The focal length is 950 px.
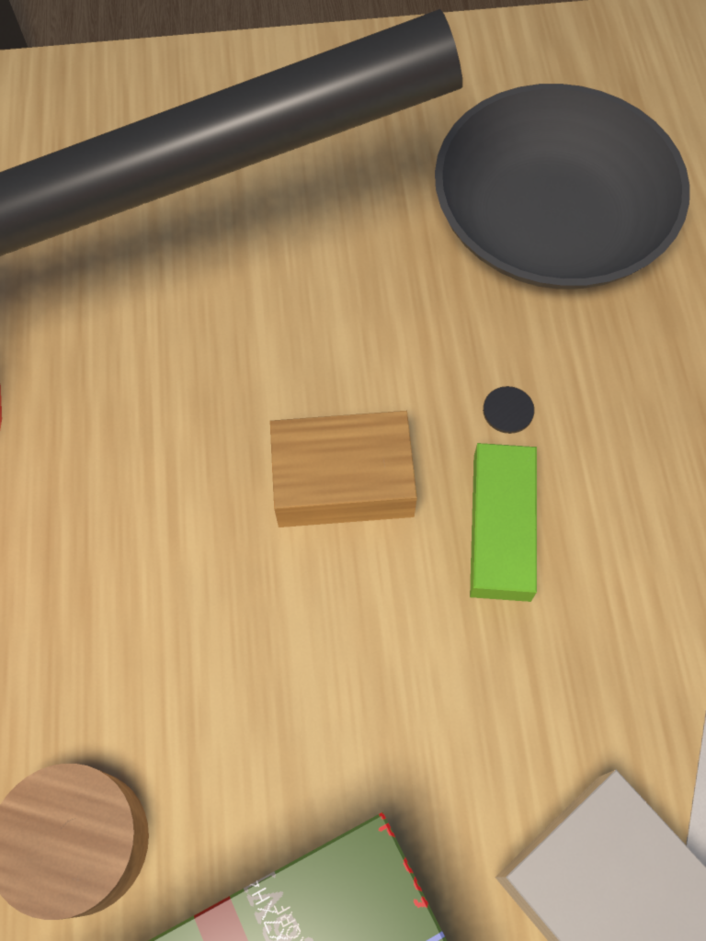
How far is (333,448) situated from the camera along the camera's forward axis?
325 mm

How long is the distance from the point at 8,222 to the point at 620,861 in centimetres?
25.0

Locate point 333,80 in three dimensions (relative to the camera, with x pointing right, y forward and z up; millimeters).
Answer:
(-5, 261, 107)

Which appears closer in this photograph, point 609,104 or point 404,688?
point 404,688

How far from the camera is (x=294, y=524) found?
1.088 ft

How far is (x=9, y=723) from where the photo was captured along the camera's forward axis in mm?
308

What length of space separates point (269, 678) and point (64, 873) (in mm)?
83

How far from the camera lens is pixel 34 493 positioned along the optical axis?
13.38 inches

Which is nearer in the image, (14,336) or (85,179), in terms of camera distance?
(85,179)

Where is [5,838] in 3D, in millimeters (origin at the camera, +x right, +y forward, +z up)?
(-100, 274, -106)

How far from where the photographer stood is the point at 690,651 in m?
0.316

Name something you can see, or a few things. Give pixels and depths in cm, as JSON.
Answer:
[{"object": "bowl", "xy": [562, 186], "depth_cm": 38.8}]

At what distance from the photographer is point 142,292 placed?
0.374 m

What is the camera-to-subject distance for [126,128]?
0.268 meters

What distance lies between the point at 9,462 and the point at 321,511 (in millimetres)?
118

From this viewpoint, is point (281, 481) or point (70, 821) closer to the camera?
point (70, 821)

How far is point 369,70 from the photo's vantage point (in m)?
0.260

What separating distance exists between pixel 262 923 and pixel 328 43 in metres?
0.360
